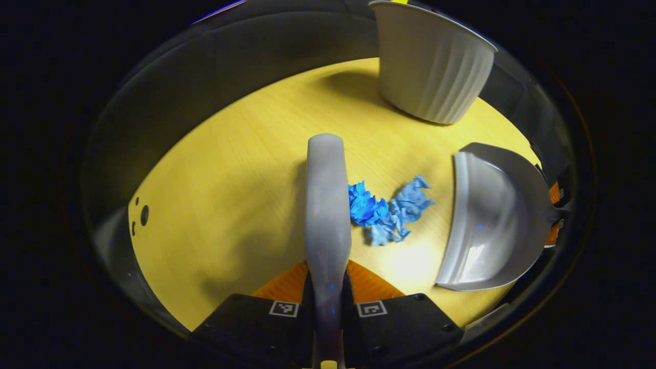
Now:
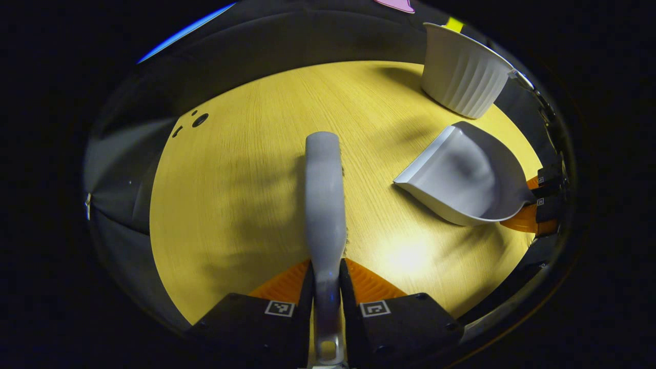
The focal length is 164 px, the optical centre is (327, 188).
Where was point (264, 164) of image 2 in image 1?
[217, 271]
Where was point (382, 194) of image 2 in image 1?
hidden
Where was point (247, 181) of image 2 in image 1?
[213, 288]
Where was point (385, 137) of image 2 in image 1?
hidden
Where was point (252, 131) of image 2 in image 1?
[190, 228]
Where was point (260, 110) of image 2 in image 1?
[187, 194]
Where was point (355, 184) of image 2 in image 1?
hidden
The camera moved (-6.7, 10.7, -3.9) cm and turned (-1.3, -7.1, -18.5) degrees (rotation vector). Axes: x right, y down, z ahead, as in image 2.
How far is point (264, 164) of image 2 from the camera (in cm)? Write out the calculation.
In image 1: (217, 271)
Lens distortion: too large to triangulate
Depth by eye ≈ 20.9 cm
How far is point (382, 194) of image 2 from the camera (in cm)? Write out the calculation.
In image 1: hidden, so can't triangulate
Depth by eye ≈ 18.6 cm
